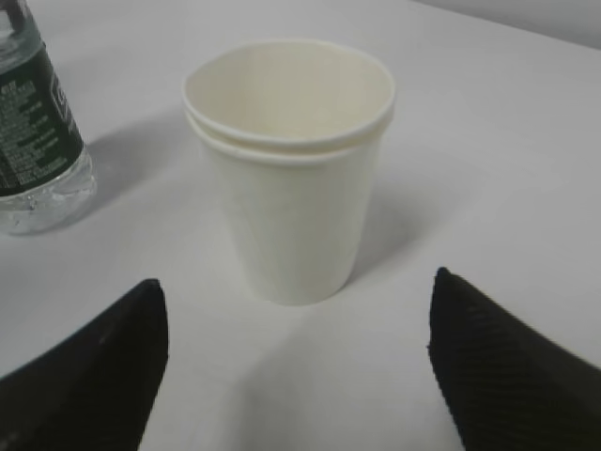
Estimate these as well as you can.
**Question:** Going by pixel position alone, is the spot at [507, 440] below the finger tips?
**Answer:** yes

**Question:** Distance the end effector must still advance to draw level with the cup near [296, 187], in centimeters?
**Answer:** 3.0 cm

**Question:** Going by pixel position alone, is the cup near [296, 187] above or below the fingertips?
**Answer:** above

